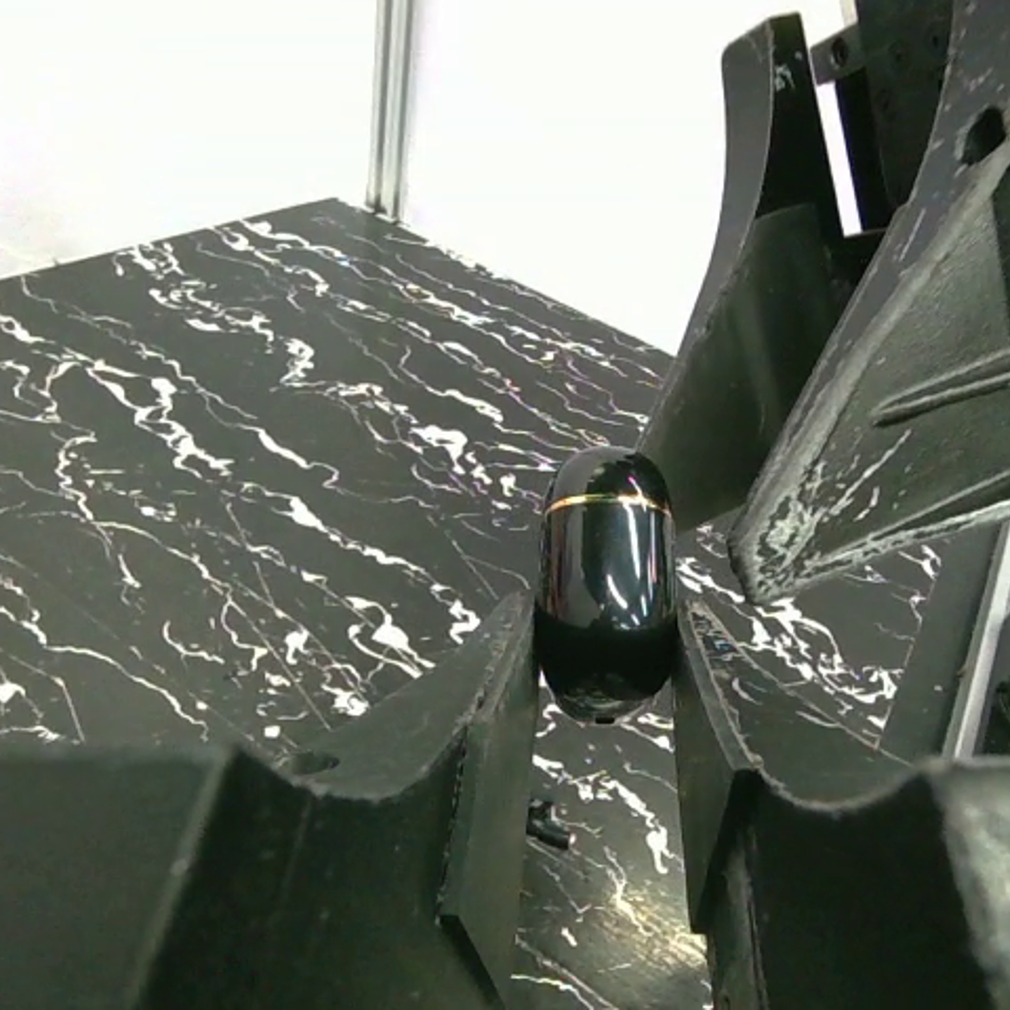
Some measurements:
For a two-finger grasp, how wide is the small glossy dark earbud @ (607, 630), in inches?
0.8 inches
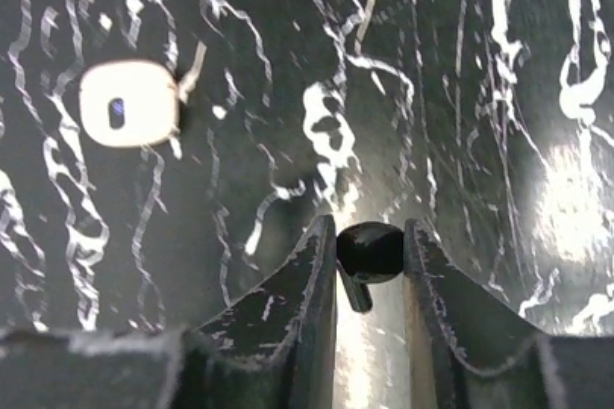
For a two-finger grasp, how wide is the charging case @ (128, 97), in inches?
2.1 inches
